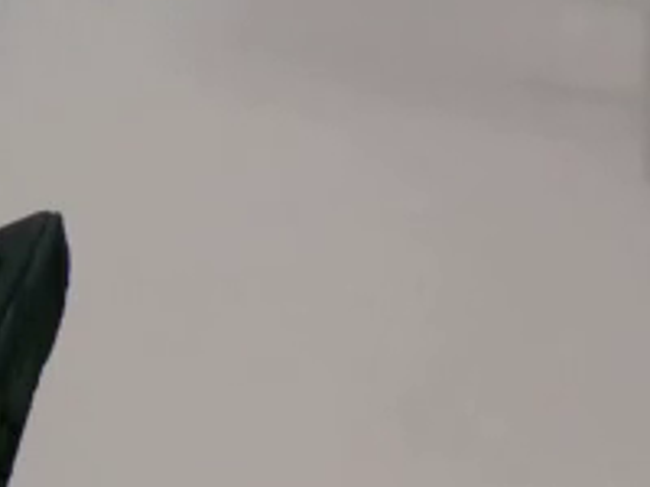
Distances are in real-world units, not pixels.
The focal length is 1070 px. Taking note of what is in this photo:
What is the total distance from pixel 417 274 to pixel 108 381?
11.4 centimetres

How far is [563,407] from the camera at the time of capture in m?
0.34

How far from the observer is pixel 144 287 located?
0.39 metres

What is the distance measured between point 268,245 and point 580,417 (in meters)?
0.13

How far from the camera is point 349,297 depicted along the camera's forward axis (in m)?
0.38

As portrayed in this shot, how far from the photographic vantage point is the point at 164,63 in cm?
48.1

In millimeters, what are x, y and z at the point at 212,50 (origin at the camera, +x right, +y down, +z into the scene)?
(-48, -85, 487)

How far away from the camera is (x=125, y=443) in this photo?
34.2cm

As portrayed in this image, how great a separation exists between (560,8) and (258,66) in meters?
0.14

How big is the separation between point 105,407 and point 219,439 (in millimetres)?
40

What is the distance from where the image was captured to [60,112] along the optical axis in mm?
460

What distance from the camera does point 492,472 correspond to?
0.33m

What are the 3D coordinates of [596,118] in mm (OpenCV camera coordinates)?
(114, -52, 444)

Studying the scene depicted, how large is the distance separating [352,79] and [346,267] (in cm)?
11.2

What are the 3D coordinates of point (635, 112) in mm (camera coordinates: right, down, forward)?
(131, -55, 445)

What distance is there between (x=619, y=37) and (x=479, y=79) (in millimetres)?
72

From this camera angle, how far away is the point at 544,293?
376mm

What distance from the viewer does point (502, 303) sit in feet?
1.23
